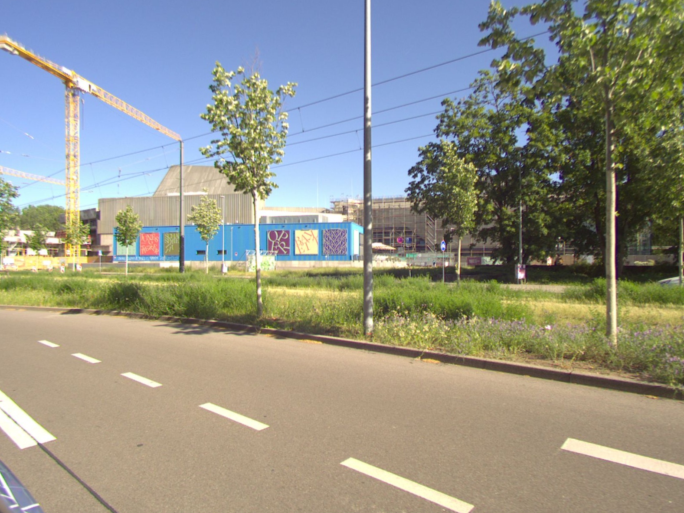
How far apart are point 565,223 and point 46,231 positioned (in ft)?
174

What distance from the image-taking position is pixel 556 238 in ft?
94.8

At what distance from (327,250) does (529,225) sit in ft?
164

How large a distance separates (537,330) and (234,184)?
7.30m

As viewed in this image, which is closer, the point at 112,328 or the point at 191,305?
the point at 112,328

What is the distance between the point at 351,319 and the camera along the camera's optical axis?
9.12 metres

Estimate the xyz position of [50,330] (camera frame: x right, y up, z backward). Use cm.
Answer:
(-676, -166, -1000)

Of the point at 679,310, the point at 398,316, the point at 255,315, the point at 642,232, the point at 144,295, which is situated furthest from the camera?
the point at 642,232

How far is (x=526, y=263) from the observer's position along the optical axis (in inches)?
1168

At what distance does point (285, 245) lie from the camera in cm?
7869

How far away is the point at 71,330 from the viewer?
393 inches

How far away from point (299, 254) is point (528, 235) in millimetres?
53617

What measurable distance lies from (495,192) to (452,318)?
23.2 meters

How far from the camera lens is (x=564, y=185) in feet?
120

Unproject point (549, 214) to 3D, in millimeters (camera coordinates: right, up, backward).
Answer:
(14031, 2764, -29323)

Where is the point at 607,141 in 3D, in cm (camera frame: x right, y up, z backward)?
(331, 140, -542)

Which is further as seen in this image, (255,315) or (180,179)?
(180,179)

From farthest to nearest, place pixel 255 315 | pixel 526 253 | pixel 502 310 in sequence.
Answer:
pixel 526 253 → pixel 255 315 → pixel 502 310

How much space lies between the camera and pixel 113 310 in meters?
12.7

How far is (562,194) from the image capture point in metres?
37.4

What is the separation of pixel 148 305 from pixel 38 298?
7058mm

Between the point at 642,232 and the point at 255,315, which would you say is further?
the point at 642,232

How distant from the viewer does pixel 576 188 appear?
32270mm
